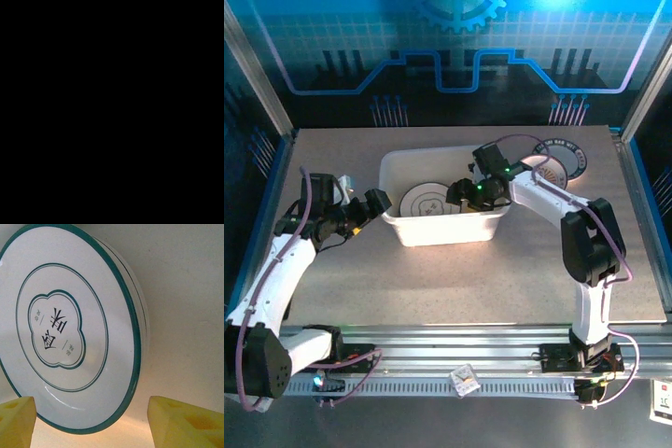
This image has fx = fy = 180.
So is the green-rimmed plate at <65, 331> closer to the fingertips, or the plastic bin at <200, 294>?
The green-rimmed plate
